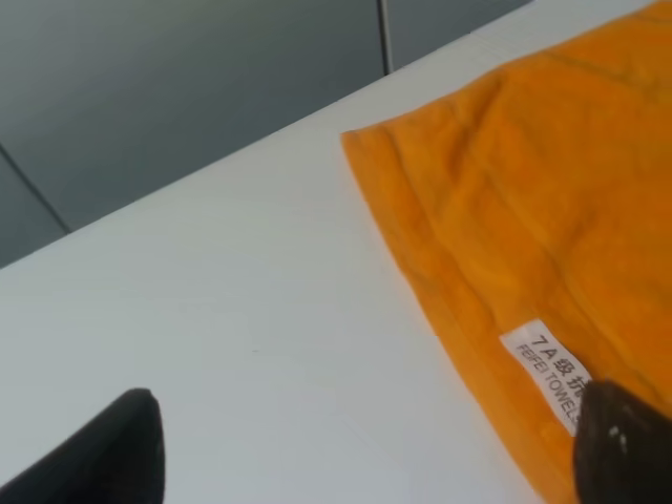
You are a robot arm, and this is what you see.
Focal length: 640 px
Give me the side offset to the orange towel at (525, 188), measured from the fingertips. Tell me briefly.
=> Maybe 13.1 centimetres right.
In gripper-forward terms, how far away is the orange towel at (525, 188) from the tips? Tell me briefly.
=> About 34.1 centimetres along the axis.
